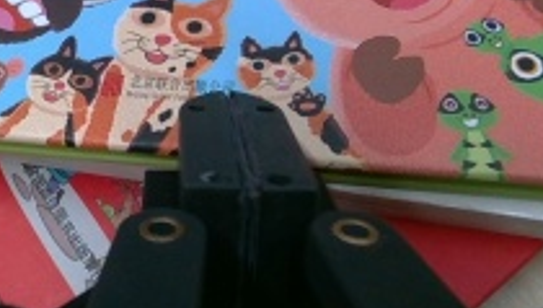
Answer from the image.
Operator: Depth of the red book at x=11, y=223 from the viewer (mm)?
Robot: About 124 mm.
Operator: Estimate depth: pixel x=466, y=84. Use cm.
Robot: About 10.2 cm.
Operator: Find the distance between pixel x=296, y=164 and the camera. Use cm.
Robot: About 7.5 cm.
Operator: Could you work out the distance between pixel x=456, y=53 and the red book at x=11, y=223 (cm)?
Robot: About 10.0 cm.
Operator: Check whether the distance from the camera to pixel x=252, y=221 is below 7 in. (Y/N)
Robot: Y.
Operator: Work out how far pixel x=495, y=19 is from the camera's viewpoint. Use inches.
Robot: About 4.2 in.
